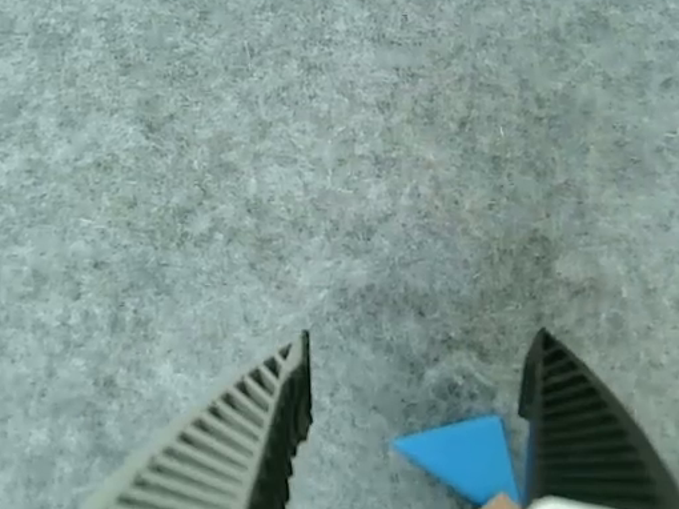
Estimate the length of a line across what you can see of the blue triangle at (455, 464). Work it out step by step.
Actual size ≈ 2.0 cm
Edges: (445, 425), (464, 496)
Size in pixels = √((464 − 445)² + (496 − 425)²) = 73 px
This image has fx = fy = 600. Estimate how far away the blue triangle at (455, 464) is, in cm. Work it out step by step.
Depth = focal length × actual size / size in pixels = 600 × 2.0 / 73 = 16.4 cm
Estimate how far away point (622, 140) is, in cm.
20.9
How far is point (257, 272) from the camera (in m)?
0.190
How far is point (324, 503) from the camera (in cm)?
17.6
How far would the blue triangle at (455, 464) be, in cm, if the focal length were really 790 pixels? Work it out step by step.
Depth = focal length × actual size / size in pixels = 790 × 2.0 / 73 = 21.6 cm
